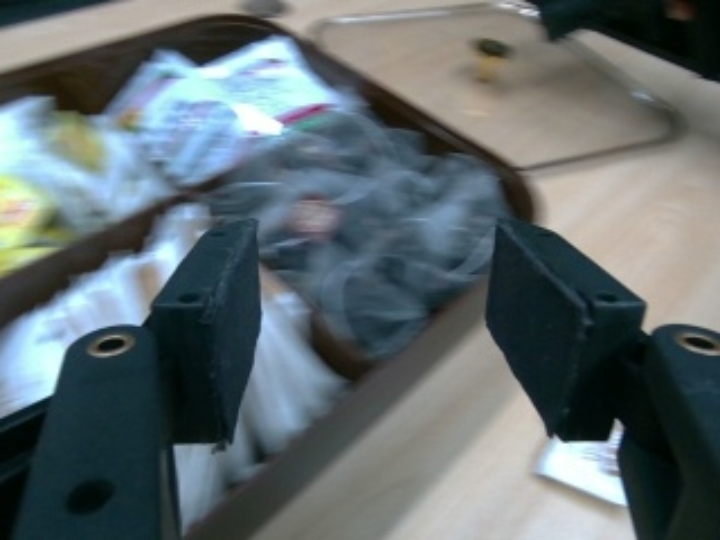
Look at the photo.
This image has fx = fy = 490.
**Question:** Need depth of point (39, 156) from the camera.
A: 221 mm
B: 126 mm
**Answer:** A

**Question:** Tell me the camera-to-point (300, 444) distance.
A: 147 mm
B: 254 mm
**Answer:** A

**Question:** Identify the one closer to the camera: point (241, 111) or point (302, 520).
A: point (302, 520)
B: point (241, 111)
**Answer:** A

